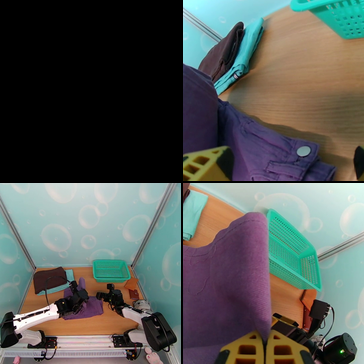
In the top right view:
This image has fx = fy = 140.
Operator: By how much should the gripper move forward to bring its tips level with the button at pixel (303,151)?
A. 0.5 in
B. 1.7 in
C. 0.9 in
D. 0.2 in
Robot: B
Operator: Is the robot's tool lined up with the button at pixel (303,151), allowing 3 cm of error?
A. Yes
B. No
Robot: B
